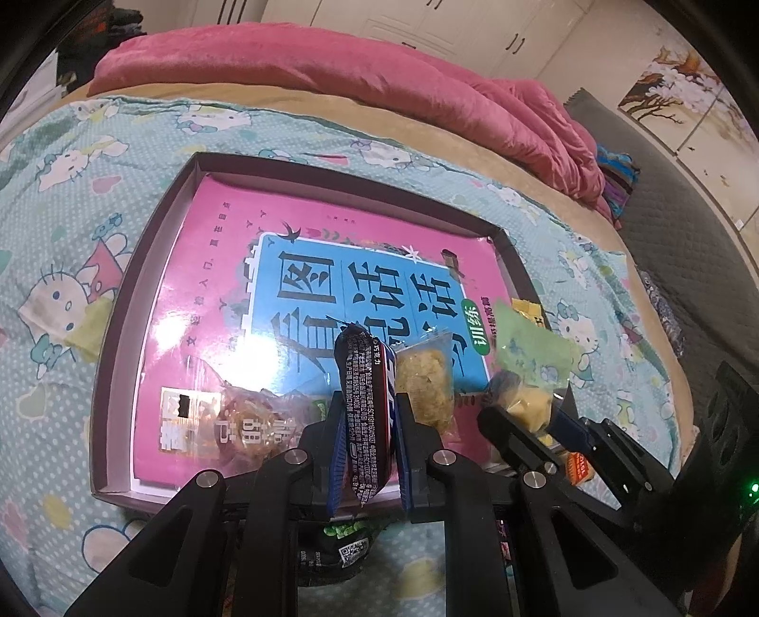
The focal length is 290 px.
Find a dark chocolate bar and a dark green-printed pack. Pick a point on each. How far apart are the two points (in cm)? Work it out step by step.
Dark chocolate bar: at (362, 404), depth: about 10.2 cm
Dark green-printed pack: at (342, 550), depth: about 9.1 cm
Gap across the image: about 6.2 cm
Depth gap = 10.2 - 9.1 = 1.1 cm
Straight-line distance = sqrt(gap across the image^2 + depth gap^2) = sqrt(6.2^2 + 1.1^2) = 6.3 cm
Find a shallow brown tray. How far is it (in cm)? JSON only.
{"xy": [157, 222], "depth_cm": 13.1}
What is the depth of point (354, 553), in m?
0.090
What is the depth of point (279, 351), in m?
0.153
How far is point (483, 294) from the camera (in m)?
0.250
